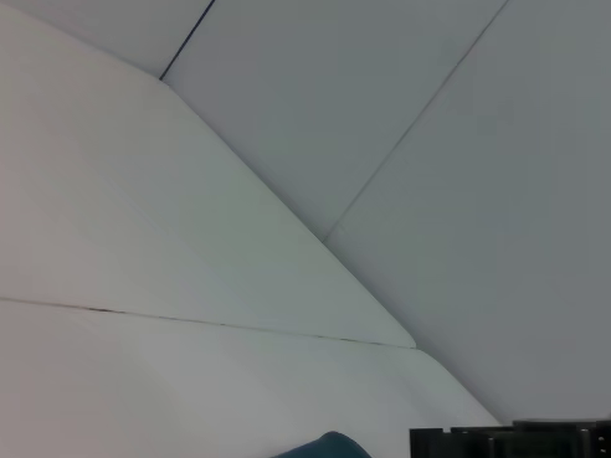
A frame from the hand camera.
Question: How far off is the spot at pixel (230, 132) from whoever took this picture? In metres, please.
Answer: 1.056 m

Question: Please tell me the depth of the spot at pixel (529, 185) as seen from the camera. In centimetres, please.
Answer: 82.1 cm

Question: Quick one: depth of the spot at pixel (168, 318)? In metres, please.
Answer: 0.501 m

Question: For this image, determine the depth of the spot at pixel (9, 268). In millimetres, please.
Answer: 429 mm

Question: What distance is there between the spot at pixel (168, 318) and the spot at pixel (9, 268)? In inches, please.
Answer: 4.3 in

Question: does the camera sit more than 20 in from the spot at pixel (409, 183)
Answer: yes

